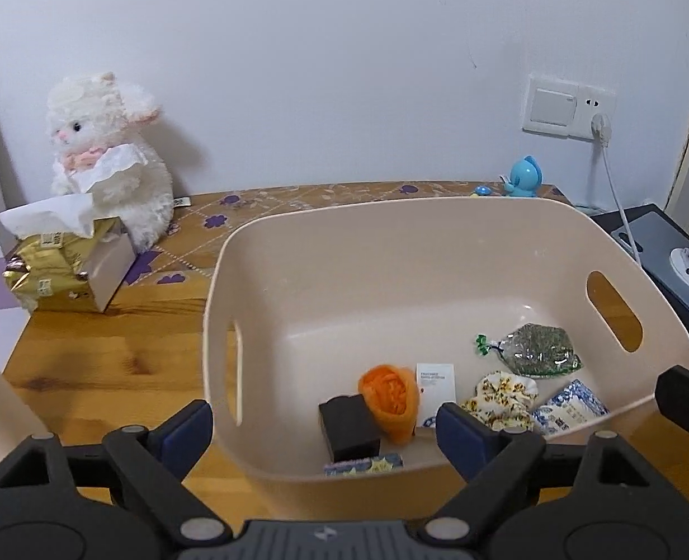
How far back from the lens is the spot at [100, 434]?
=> approx. 28.4 centimetres
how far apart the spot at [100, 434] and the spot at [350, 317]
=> approx. 24.2 centimetres
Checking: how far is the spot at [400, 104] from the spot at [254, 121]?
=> approx. 19.8 centimetres
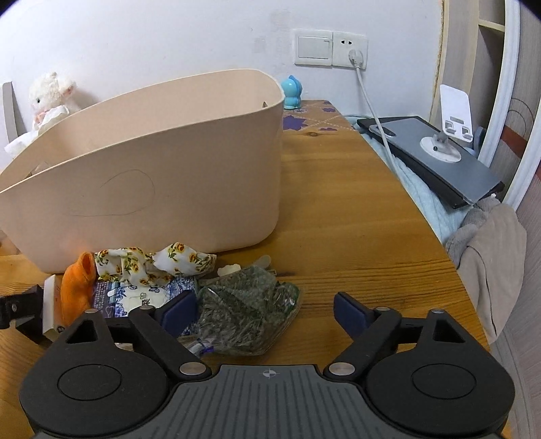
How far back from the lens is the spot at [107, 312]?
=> approx. 14.9 centimetres
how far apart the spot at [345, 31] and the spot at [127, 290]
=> approx. 61.9 centimetres
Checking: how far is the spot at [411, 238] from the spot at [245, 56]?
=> approx. 49.5 centimetres
